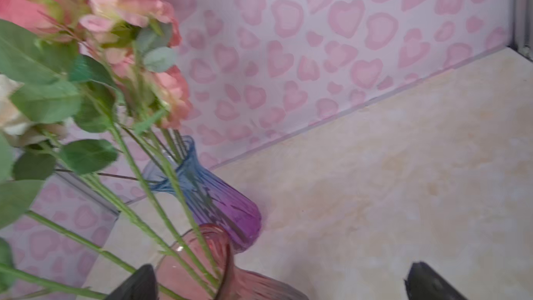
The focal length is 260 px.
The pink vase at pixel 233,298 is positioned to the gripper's left.
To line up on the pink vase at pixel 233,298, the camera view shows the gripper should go down.
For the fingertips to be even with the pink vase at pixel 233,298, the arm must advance 85 mm.
